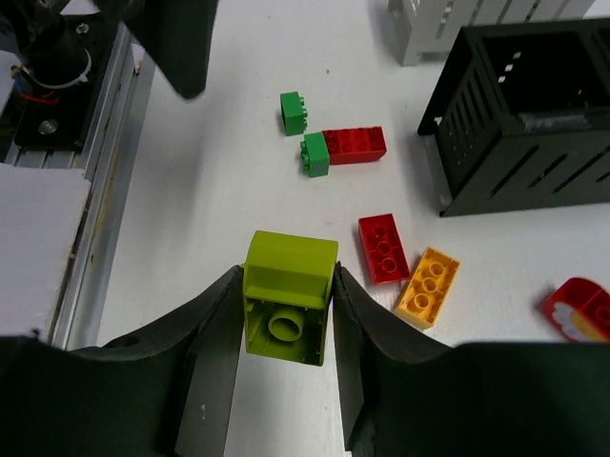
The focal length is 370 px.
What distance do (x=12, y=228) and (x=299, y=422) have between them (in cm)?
32.4

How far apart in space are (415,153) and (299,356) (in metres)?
0.302

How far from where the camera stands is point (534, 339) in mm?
321

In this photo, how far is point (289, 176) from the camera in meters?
0.386

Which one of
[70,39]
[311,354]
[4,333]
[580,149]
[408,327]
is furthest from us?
[70,39]

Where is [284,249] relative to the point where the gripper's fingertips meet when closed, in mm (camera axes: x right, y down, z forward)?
(-1, -11, -14)

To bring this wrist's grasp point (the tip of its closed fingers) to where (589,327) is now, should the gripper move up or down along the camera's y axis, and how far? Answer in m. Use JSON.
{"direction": "down", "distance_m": 0.057}

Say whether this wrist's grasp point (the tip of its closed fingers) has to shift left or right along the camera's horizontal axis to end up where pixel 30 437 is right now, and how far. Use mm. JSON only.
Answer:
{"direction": "left", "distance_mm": 20}

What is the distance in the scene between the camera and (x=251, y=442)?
0.289 metres

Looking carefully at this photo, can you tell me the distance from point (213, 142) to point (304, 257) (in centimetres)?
30.6

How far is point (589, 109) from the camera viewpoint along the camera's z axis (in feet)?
0.840

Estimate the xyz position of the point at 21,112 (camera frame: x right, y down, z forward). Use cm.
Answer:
(-31.7, -13.5, 41.2)

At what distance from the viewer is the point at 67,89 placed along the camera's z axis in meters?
0.417

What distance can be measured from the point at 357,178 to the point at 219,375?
0.312 metres

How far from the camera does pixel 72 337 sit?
339 mm

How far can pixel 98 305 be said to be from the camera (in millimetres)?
347

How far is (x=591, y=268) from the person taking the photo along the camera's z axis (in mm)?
347

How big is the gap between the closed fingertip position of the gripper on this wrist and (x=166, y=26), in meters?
0.156

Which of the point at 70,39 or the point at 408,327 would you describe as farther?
the point at 70,39

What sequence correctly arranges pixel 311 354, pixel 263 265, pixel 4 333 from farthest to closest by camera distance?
pixel 4 333, pixel 311 354, pixel 263 265

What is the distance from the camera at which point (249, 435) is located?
0.954ft

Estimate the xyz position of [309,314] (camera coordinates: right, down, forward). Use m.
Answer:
(0.002, 0.032, 0.148)

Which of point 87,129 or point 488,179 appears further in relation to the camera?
point 87,129

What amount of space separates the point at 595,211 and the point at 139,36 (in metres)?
0.426

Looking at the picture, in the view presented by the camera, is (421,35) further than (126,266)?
Yes

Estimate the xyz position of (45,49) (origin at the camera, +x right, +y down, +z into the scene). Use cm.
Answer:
(-26.1, -18.5, 37.0)

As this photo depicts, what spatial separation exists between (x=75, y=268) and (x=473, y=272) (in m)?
0.379
